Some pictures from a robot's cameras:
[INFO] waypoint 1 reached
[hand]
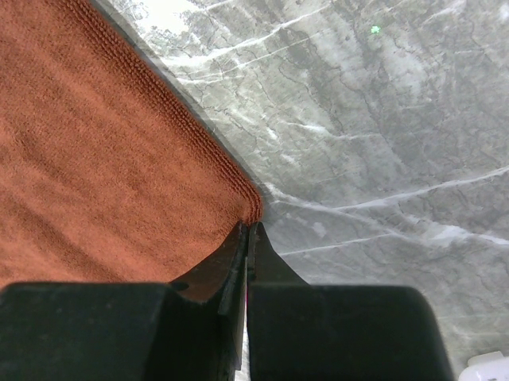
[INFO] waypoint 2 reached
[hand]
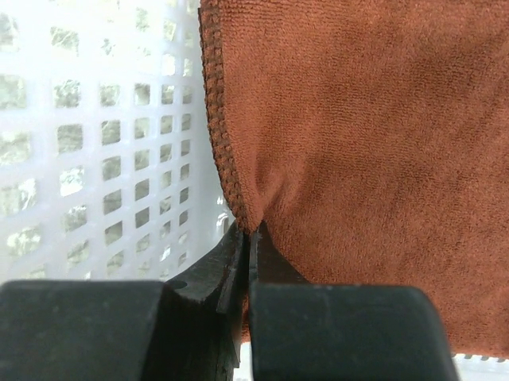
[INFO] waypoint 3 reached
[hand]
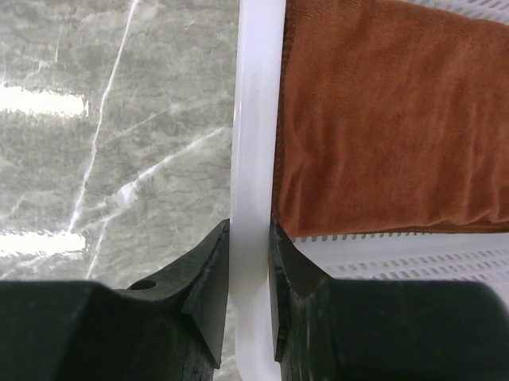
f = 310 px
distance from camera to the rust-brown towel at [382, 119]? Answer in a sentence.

The range from the camera to the rust-brown towel at [382, 119] is 23.0 centimetres.

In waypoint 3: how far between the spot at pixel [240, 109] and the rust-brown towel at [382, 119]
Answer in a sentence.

Taking depth into account, the spot at pixel [240, 109] and the rust-brown towel at [382, 119] are 15.2 centimetres apart.

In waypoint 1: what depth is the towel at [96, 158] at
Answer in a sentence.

The distance between the lens and the towel at [96, 158] is 13.7 centimetres.

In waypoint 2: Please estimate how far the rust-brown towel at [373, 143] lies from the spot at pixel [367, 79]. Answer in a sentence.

Between the rust-brown towel at [373, 143] and the spot at pixel [367, 79], the distance is 2.5 centimetres.

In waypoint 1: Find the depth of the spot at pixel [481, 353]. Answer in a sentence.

The camera depth at the spot at pixel [481, 353] is 18.0 centimetres.

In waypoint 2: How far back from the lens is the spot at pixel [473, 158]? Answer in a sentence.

Looking through the camera, the spot at pixel [473, 158] is about 12.6 centimetres away.

